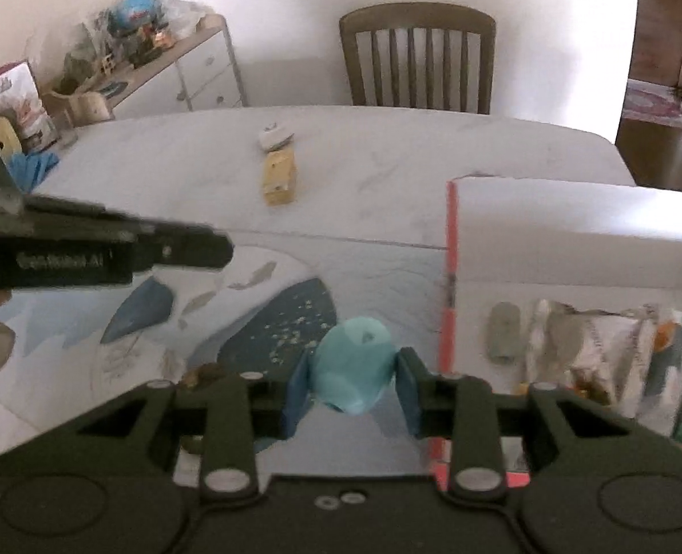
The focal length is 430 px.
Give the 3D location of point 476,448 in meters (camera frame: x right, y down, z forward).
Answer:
(0.023, 0.030, 0.066)

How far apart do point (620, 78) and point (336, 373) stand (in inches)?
53.95

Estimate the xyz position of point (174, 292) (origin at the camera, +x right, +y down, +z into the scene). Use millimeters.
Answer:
(-172, 17, 418)

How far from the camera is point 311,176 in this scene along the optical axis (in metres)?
0.521

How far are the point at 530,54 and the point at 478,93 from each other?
0.686 ft

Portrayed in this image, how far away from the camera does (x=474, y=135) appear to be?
53.7 cm

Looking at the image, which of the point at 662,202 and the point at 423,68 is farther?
the point at 423,68

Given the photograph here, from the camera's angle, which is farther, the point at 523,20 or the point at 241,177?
the point at 523,20

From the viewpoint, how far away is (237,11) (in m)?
1.159

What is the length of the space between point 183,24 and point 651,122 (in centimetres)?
247.5

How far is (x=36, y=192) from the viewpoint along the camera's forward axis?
2.144ft

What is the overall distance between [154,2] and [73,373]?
1294 mm

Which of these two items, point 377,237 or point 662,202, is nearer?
point 662,202

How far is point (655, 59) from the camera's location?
202.2 centimetres

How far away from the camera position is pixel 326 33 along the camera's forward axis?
3.825 ft

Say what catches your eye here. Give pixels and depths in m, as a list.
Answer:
- table (393, 154): 0.530 m
- patterned mat (261, 326): 0.374 m
- red box (593, 223): 0.296 m
- wooden chair (419, 57): 1.138 m
- rounded turquoise toy (353, 363): 0.127 m

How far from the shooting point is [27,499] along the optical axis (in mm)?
43

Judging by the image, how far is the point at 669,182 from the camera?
1542mm
